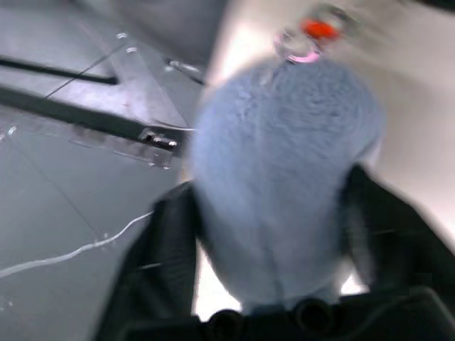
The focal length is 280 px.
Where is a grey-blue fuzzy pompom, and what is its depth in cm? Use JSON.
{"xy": [281, 171], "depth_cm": 7.8}
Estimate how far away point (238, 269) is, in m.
0.09
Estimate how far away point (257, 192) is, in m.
0.08
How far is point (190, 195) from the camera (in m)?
0.09
